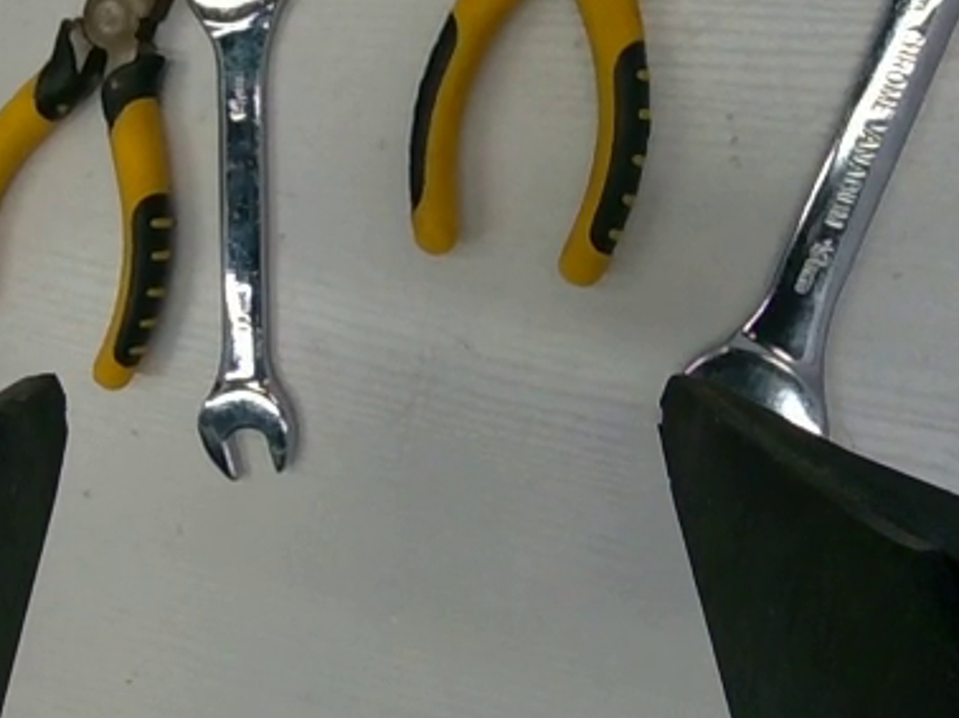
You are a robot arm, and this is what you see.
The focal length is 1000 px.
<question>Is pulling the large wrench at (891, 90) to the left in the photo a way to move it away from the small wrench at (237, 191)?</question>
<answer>No</answer>
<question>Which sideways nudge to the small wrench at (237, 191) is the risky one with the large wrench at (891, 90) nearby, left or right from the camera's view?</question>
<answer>Right</answer>
